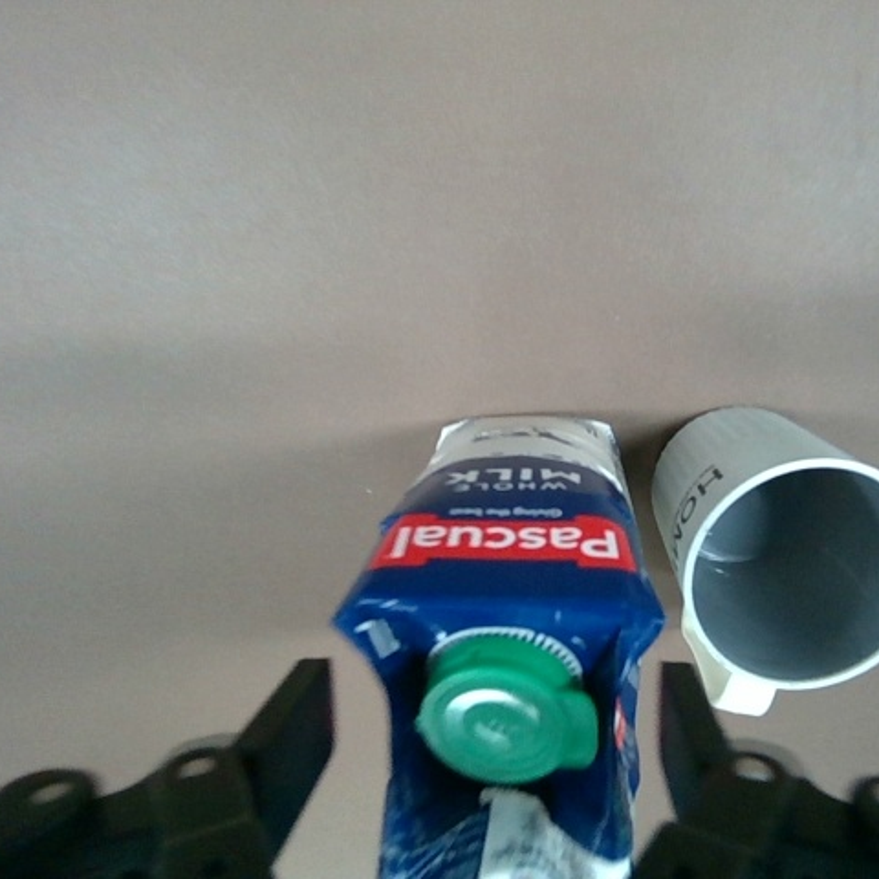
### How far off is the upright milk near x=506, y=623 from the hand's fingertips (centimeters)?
about 4.2cm

